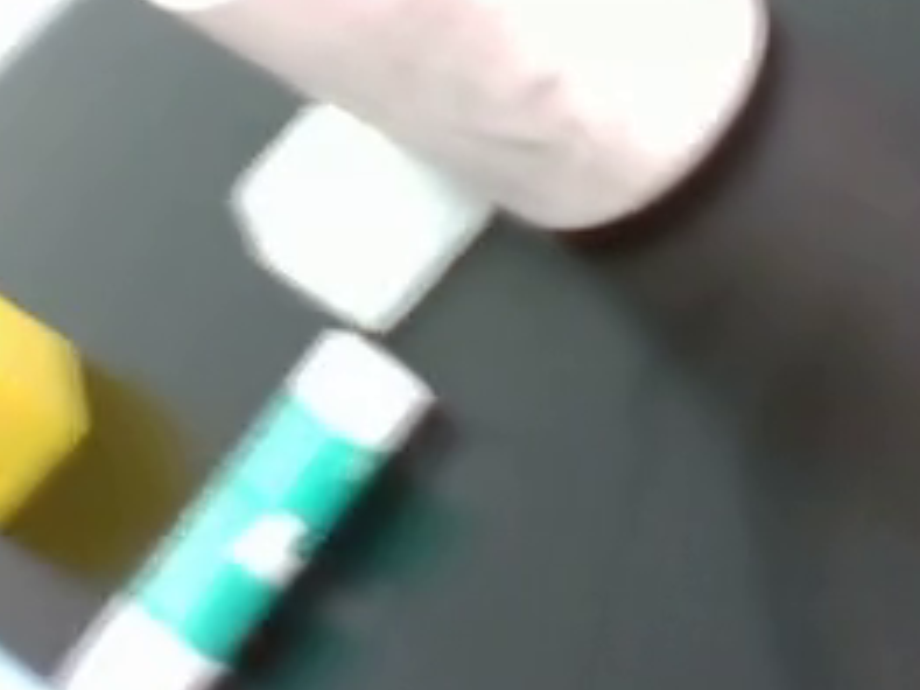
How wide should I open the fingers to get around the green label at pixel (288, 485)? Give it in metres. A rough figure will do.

approximately 0.02 m

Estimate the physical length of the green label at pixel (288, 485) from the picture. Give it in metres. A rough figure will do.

approximately 0.04 m

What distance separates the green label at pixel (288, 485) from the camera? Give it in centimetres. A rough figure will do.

approximately 34 cm

